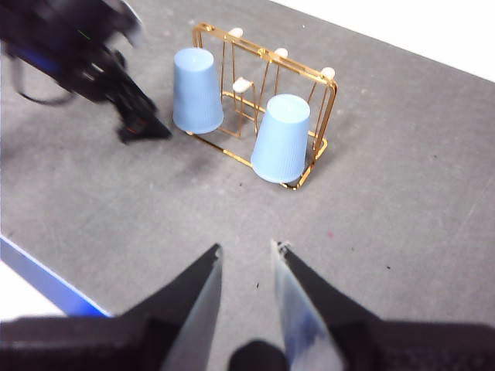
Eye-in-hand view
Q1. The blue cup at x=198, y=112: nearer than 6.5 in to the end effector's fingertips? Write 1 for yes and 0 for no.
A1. 0

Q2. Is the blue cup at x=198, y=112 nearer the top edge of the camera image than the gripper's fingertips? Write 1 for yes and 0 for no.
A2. 1

